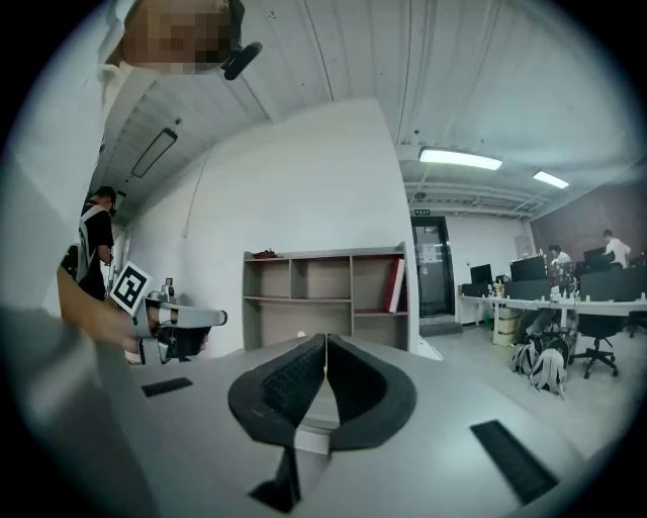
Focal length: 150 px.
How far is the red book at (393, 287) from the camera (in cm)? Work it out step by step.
Real span ≈ 24.0 cm
Endpoints: (389, 312), (399, 259)
Apparent span = √((399 − 389)² + (312 − 259)²) = 54 px
Distance from the camera = focal length × real span ÷ apparent span = 150 × 24.0 ÷ 54 = 66.7 cm
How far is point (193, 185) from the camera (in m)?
1.36
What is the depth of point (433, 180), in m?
2.16
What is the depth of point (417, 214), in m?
2.80
